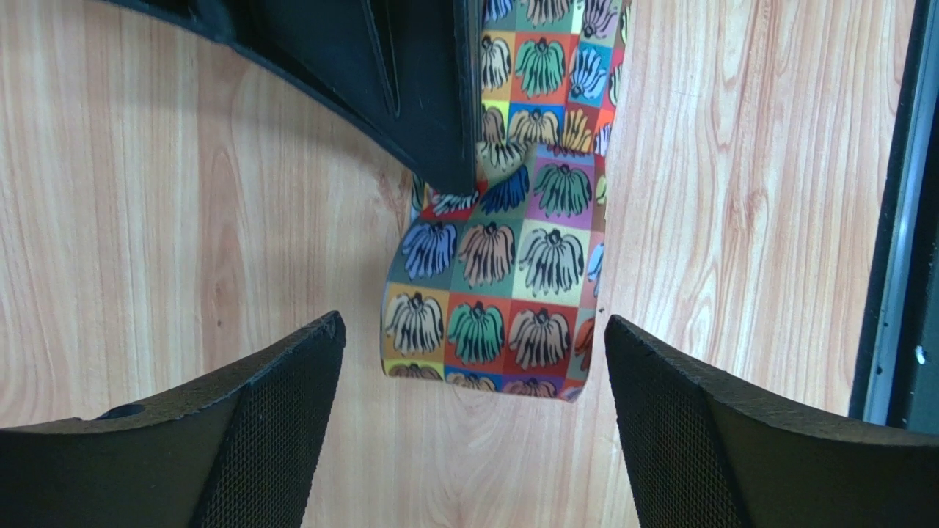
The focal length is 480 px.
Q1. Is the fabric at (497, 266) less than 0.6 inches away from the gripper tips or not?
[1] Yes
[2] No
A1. 2

